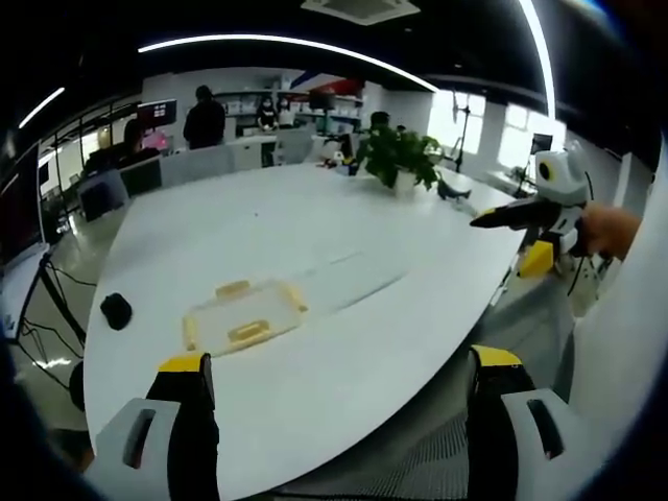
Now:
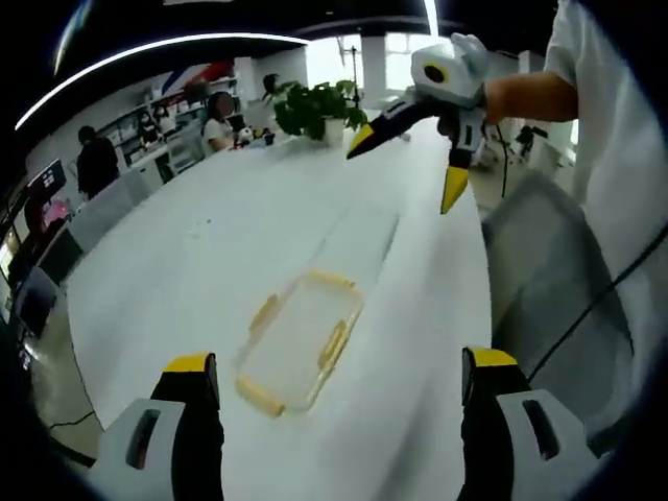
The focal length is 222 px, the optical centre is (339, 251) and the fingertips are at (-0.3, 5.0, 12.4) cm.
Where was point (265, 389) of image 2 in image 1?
[195, 331]
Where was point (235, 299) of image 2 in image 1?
[229, 272]
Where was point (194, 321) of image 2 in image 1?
[196, 271]
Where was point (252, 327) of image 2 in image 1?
[218, 291]
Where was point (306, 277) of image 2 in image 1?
[279, 285]
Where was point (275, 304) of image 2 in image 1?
[245, 288]
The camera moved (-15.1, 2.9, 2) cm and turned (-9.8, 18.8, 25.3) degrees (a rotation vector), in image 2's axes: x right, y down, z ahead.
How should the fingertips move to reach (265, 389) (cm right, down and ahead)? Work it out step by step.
Match in image 1: (195, 331)
Lens distortion: too large to triangulate
Depth by eye ≈ 20.6 cm
Right of the camera ≈ -8.4 cm
Down from the camera ≈ 15.6 cm
Offset = (right, down, depth) − fingertips = (-8.4, 15.6, 20.6) − (-0.3, 5.0, 12.4) = (-8.1, 10.6, 8.2) cm
Would closing now pinch that exact spot? no
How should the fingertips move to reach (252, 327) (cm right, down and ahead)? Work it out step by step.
Match in image 1: (218, 291)
Lens distortion: too large to triangulate
Depth by eye ≈ 24.2 cm
Right of the camera ≈ -10.6 cm
Down from the camera ≈ 9.1 cm
Offset = (right, down, depth) − fingertips = (-10.6, 9.1, 24.2) − (-0.3, 5.0, 12.4) = (-10.3, 4.1, 11.8) cm
Would closing now pinch that exact spot? no
